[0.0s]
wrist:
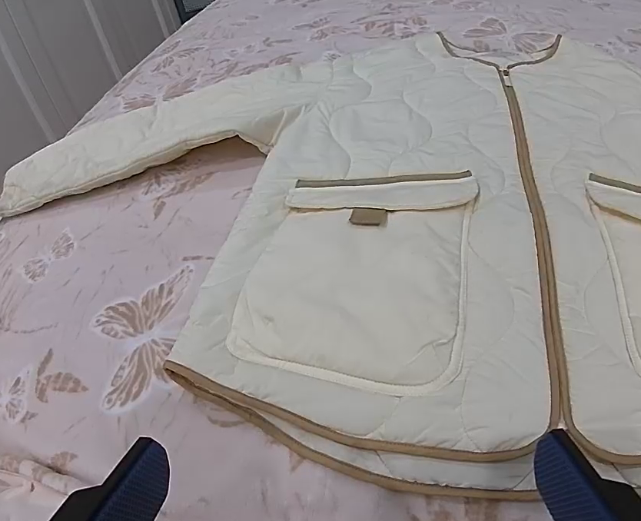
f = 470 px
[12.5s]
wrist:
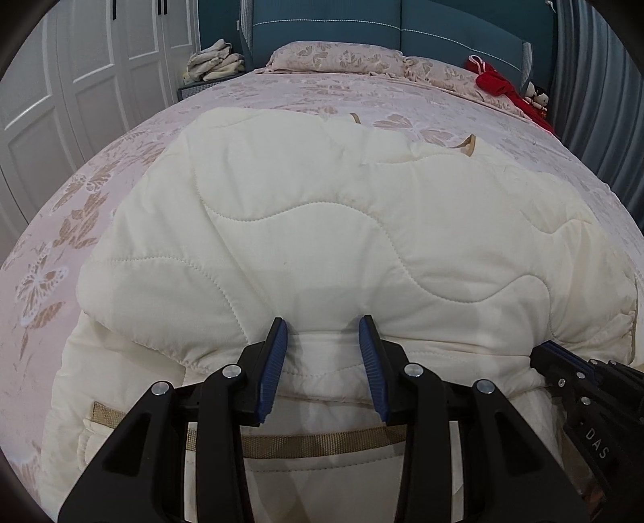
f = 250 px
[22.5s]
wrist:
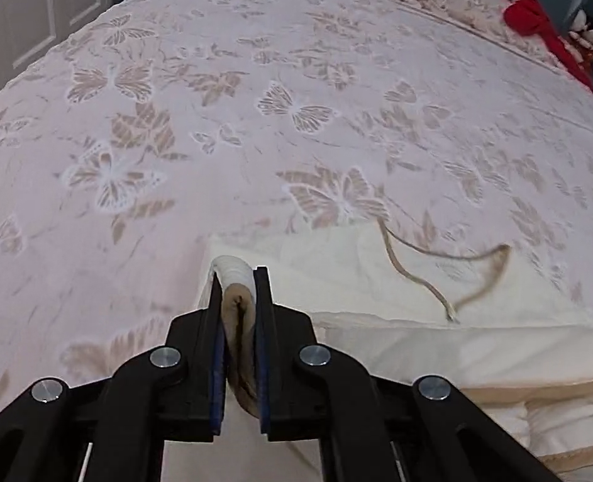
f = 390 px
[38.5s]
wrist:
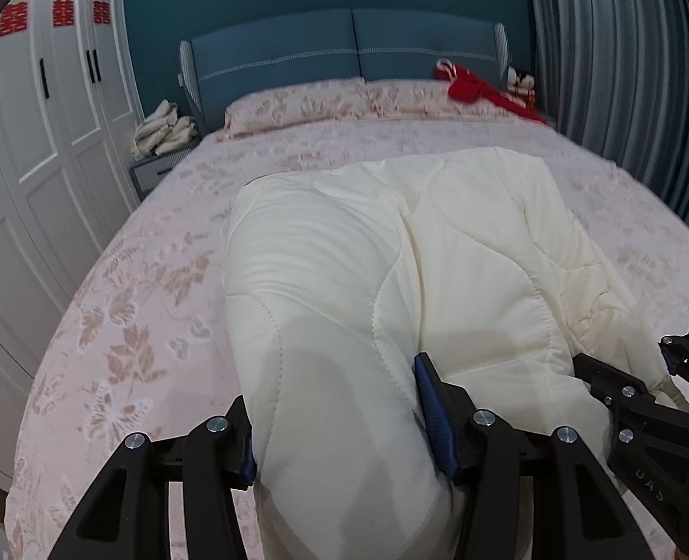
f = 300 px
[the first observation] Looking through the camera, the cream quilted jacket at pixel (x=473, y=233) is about 35 centimetres away.
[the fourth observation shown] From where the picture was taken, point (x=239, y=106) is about 115 centimetres away.
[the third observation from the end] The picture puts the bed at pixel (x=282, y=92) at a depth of 54 centimetres.
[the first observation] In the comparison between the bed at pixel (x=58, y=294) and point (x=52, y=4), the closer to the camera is the bed at pixel (x=58, y=294).
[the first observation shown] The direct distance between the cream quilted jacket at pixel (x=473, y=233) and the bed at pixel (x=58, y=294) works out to 38 centimetres.
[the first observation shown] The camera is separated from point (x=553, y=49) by 56 centimetres.
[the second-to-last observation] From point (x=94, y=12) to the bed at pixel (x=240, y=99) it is 144 centimetres.
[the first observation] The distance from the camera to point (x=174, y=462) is 28 centimetres.
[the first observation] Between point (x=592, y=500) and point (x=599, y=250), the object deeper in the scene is point (x=599, y=250).
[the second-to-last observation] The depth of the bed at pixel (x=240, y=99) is 56 centimetres.
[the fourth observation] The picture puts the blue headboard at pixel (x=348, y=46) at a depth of 125 centimetres.
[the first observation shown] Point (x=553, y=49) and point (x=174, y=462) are 66 centimetres apart.
